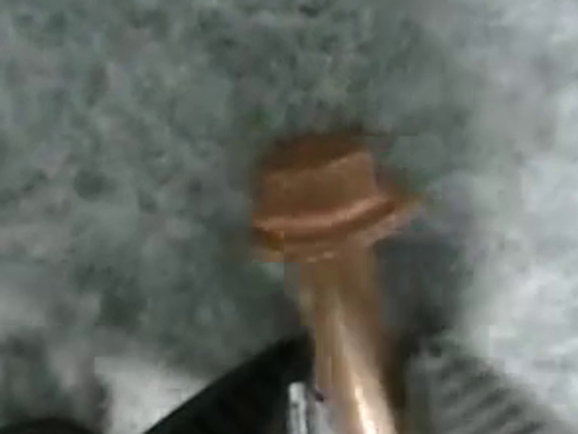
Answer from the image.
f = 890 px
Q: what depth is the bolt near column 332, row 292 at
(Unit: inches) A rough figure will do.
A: 4 in
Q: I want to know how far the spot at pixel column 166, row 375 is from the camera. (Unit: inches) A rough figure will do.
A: 5 in
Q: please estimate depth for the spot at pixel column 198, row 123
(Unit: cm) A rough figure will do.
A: 11 cm
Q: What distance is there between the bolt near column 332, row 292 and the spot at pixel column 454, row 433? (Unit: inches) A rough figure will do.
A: 1 in
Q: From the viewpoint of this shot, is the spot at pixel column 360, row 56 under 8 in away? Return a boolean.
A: true
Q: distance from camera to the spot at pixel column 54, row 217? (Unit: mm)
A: 114 mm
